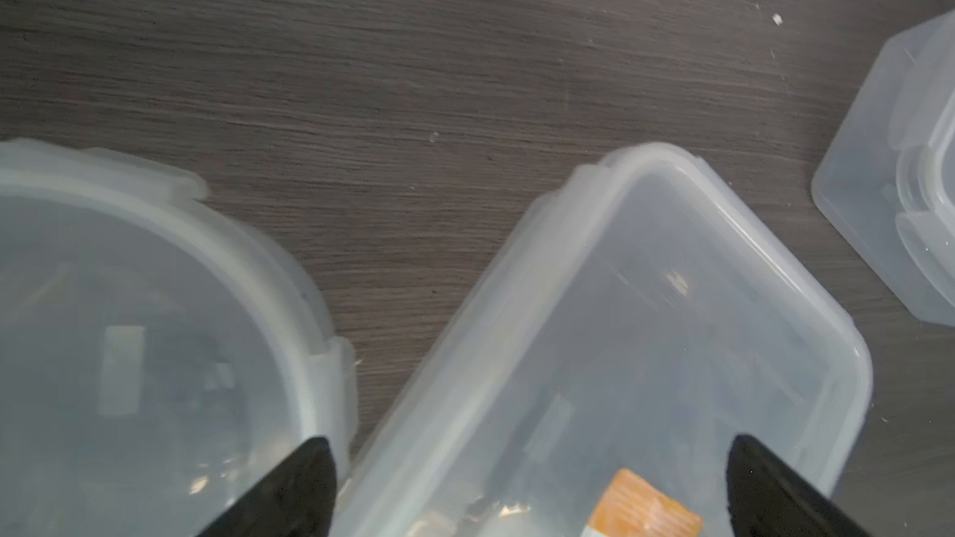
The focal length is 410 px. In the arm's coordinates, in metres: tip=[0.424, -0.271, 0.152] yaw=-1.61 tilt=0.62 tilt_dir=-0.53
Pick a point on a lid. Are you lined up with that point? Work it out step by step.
Lid: pixel (135, 357)
Spot straight below the gripper: (444, 348)
Offset right in the picture ~ -0.133 m
Offset up in the picture ~ 0.005 m (as if seen from straight overhead; perspective puts the point's pixel below the landing spot)
Picture right, in the arm's axes = (cos(yaw), sin(yaw)) = (cos(-1.61), sin(-1.61)) = (-0.039, -0.999)
Picture up, in the arm's axes = (-sin(yaw), cos(yaw)) = (0.999, -0.039)
Move = offset right * picture right + offset up * picture up = -0.133 * (-0.039, -0.999) + 0.005 * (0.999, -0.039) = (0.010, 0.133) m
New position = tip + move = (0.424, -0.271) + (0.010, 0.133) = (0.434, -0.138) m
Distance to move = sqrt(0.010**2 + 0.133**2) = 0.133 m
Lined up (within 0.02 m)? 0.133 >= 0.02, so no
